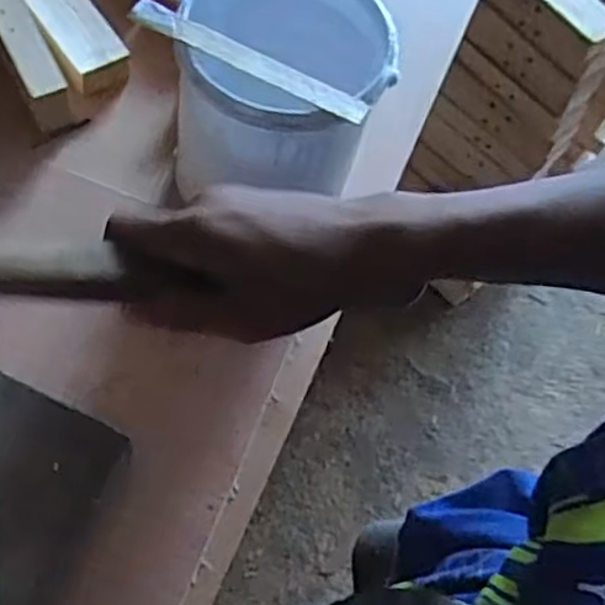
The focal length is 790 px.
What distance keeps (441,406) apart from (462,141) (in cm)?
54.1

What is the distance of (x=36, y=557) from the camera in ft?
1.93

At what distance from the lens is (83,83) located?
81.1cm

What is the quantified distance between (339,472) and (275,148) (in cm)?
100.4

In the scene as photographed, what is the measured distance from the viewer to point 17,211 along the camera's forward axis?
74.7 cm

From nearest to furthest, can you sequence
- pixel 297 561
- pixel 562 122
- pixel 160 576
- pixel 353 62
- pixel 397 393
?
pixel 160 576
pixel 353 62
pixel 562 122
pixel 297 561
pixel 397 393

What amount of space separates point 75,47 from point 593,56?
0.68 m

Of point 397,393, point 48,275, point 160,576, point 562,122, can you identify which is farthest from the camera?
point 397,393

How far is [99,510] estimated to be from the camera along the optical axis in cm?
61.9

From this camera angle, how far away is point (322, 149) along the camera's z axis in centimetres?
63.3

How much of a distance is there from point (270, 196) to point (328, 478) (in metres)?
1.18

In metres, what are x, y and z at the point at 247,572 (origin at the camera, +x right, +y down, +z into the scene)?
(-0.101, 0.485, 1.418)

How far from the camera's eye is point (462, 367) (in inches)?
65.56

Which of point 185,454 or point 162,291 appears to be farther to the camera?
point 185,454

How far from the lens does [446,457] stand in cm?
158.3

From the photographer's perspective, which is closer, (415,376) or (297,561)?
(297,561)

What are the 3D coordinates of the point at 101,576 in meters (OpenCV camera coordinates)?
(-0.157, 0.214, 0.603)

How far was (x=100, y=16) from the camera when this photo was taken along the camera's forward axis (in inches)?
33.55

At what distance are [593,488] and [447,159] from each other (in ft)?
3.60

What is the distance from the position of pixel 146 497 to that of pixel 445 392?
108.7cm

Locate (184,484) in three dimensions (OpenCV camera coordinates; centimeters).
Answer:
(-9.9, 15.2, 65.1)

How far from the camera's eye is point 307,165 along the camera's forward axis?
0.65 meters

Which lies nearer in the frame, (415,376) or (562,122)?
(562,122)
